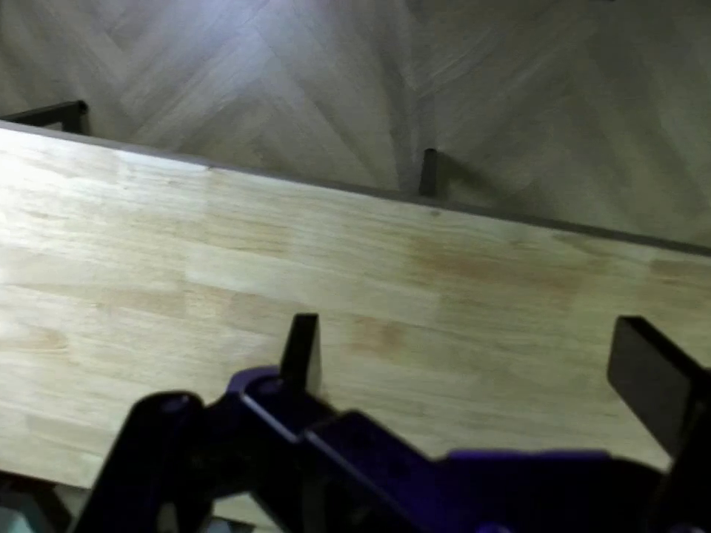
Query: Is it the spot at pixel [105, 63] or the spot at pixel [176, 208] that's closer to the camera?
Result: the spot at pixel [176, 208]
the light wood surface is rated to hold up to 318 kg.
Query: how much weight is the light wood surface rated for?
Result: it's rated for up to 318 kg.
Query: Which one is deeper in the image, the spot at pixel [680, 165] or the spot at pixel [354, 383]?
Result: the spot at pixel [680, 165]
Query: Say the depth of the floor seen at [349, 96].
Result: 133.0 cm
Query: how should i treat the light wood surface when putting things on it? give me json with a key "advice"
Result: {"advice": "set things down gently and don't drag them, so the wood doesn't get scratched"}
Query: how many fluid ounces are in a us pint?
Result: 16 fluid ounces
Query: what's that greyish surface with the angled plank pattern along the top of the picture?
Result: that's the floor.
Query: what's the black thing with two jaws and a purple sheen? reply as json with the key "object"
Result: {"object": "robot gripper"}
